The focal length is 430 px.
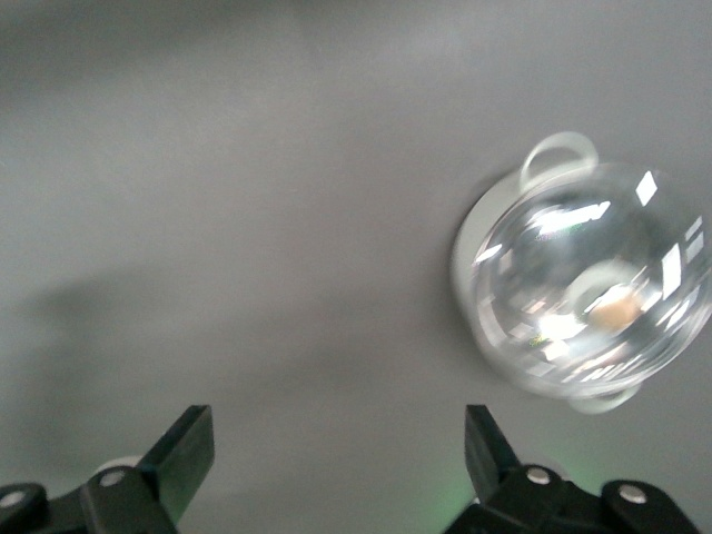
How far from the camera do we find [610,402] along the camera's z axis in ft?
1.94

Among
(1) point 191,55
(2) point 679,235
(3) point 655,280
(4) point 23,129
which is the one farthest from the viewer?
(4) point 23,129

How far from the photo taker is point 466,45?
497 mm

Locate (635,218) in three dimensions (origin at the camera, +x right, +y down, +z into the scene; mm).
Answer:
(302, -55, 466)

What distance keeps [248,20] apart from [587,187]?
0.42 m

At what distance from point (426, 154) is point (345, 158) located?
0.10 metres

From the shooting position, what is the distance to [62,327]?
646 millimetres

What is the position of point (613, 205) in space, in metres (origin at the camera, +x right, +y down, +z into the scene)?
(0.280, -0.070, 0.470)

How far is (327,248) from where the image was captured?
58.1 cm

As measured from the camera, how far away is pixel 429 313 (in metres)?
0.59

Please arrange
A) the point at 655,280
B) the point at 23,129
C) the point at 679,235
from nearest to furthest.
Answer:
1. the point at 679,235
2. the point at 655,280
3. the point at 23,129

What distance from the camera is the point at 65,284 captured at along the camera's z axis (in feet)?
2.05

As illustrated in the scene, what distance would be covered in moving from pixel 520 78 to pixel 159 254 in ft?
1.71

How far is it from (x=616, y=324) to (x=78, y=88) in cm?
67.3

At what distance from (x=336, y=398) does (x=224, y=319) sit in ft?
0.67

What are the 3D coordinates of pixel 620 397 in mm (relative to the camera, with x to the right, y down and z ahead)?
(354, 175, 579)

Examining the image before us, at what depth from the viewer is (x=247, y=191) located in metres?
0.57

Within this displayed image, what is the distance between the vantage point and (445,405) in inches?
24.99

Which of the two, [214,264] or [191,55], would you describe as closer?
[191,55]

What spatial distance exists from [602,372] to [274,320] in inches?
16.31

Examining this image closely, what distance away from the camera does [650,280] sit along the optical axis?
484mm

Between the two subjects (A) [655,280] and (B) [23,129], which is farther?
(B) [23,129]

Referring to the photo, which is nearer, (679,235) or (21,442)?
(679,235)
